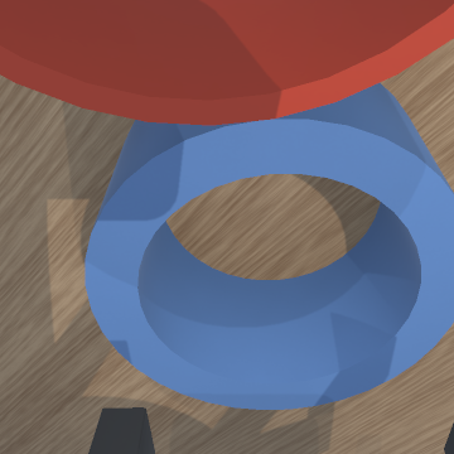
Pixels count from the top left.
**Should the hand be moved left or right to match up with the spot at (34,120)?
Options: right | left**
left

**Which way, and how far, should the hand shift sideways to be centered on the spot at (443,91)?
Options: right 4.8 cm | left 4.8 cm**
right 4.8 cm

**Question for the scene: gripper goes 10 cm ahead in its facing direction — is the roll of tape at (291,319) still beyond it?
Options: Yes | No**
No

**how much further forward from the gripper tips to the spot at (443,91)
Options: 23.5 cm | 5.5 cm | 8.9 cm | 14.5 cm**
8.9 cm

**is it lined up with the roll of tape within 1.8 cm or not
Options: No | Yes**
No

